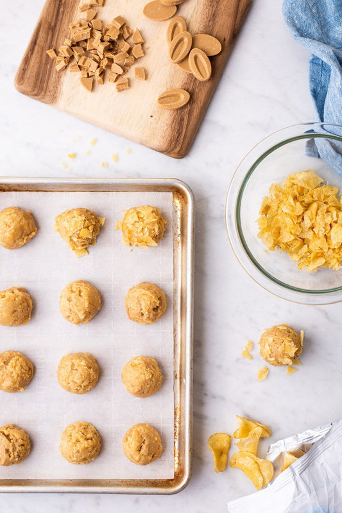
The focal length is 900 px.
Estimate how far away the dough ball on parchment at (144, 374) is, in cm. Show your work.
Opposite edges: (141, 356), (141, 398)
Actual span ≈ 4.4 cm
Span in pixels = 398 - 356 = 42 px
Distance from the camera = focal length × actual span / span in pixels = 900 × 4.4 / 42 = 94.3 cm
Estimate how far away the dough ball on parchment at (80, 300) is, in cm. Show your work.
Opposite edges: (80, 280), (80, 324)
Actual span ≈ 4.6 cm
Span in pixels = 324 - 280 = 44 px
Distance from the camera = focal length × actual span / span in pixels = 900 × 4.6 / 44 = 94.1 cm
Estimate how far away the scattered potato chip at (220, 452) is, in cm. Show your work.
Opposite edges: (224, 433), (217, 473)
Actual span ≈ 4.4 cm
Span in pixels = √((224 - 217)² + (473 - 433)²) = 41 px
Distance from the camera = focal length × actual span / span in pixels = 900 × 4.4 / 41 = 96.6 cm
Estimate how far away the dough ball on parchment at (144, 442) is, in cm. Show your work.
Opposite edges: (142, 423), (142, 465)
Actual span ≈ 4.4 cm
Span in pixels = 465 - 423 = 42 px
Distance from the camera = focal length × actual span / span in pixels = 900 × 4.4 / 42 = 94.3 cm
